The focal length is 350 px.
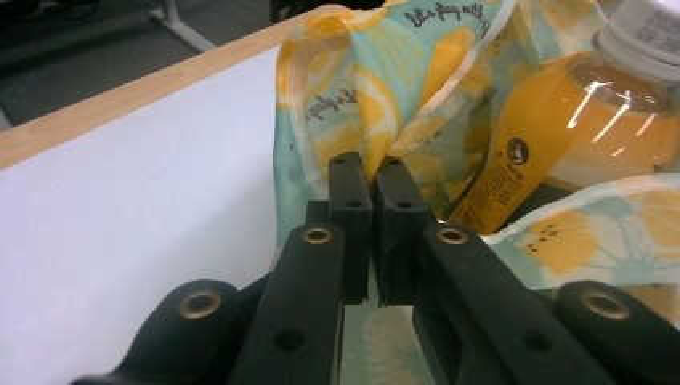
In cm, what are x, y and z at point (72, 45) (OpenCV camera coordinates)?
(-110.9, -61.1, 143.4)

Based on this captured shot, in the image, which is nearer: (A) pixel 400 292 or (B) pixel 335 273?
(B) pixel 335 273

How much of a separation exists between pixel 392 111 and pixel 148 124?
0.813 ft

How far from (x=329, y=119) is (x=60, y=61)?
1.732 meters

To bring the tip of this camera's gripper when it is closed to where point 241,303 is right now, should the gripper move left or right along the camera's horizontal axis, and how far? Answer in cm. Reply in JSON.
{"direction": "left", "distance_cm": 2.2}

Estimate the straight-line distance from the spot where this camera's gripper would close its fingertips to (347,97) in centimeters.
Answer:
2.8

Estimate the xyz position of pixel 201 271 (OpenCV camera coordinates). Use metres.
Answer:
(-0.083, 0.047, 0.208)

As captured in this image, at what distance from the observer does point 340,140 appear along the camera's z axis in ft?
0.396

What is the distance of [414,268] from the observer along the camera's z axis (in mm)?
83

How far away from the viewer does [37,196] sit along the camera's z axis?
0.229 m

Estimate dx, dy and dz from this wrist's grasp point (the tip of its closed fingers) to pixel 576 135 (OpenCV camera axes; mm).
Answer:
(71, -14, 2)

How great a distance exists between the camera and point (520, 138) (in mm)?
130

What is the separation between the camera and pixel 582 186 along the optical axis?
0.365ft

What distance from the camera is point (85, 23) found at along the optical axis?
5.071ft

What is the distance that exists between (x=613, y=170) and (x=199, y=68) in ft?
1.201

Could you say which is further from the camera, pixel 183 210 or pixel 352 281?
pixel 183 210

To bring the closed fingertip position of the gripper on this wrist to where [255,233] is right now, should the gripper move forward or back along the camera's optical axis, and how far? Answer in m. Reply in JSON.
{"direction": "forward", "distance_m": 0.121}

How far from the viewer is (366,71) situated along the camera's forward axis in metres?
0.100

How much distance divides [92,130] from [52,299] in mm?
139

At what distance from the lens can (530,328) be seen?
5.2cm

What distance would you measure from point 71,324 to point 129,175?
0.105 metres

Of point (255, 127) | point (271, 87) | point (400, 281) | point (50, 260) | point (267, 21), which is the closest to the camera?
point (400, 281)

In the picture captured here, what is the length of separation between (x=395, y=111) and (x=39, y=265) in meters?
0.224

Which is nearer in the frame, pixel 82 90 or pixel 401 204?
pixel 401 204

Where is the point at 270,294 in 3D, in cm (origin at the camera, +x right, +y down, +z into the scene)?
(-1.2, 1.7, 5.9)

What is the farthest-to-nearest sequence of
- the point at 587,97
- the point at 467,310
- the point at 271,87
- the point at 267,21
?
the point at 267,21 > the point at 271,87 > the point at 587,97 > the point at 467,310

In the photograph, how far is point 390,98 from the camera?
103 mm
